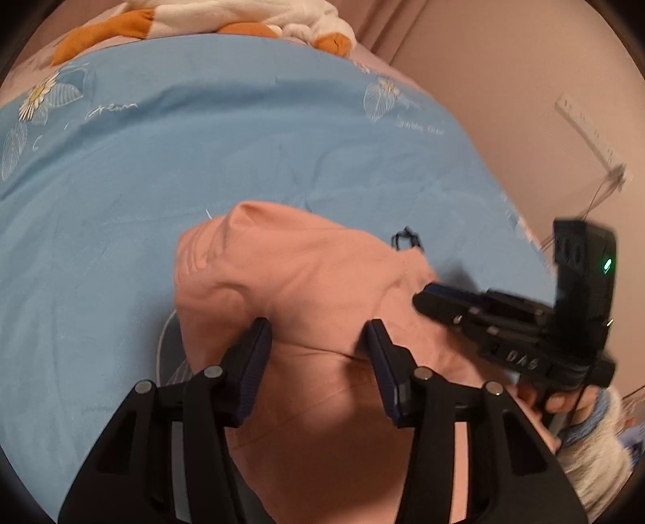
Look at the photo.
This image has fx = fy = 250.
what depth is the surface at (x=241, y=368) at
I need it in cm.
7.7 cm
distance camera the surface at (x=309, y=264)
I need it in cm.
12.0 cm
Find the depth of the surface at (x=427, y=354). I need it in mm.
144 mm
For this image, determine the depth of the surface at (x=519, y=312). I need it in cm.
13.0 cm
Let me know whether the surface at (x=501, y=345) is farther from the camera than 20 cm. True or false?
False
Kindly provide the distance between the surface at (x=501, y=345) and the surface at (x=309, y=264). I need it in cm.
12.6 cm
